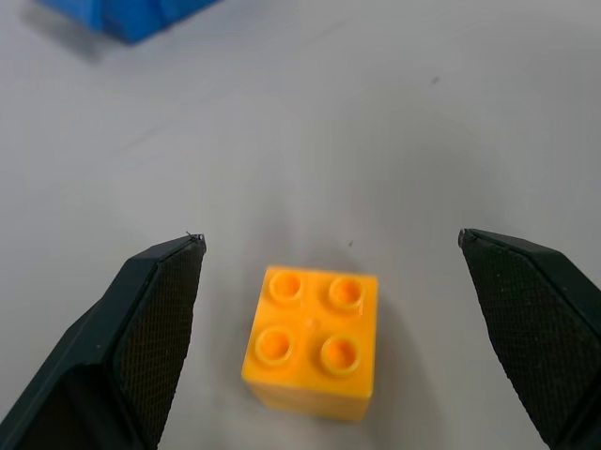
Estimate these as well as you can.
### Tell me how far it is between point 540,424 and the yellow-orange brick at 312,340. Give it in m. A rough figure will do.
Approximately 0.06 meters.

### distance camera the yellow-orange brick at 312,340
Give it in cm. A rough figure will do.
The yellow-orange brick at 312,340 sits about 11 centimeters away.

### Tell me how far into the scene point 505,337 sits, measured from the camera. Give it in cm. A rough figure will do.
Its depth is about 8 centimeters.

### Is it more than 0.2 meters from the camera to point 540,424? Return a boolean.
False

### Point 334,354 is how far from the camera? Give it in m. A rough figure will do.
Roughly 0.11 meters.

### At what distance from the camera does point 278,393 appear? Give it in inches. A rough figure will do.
It's roughly 4 inches from the lens.

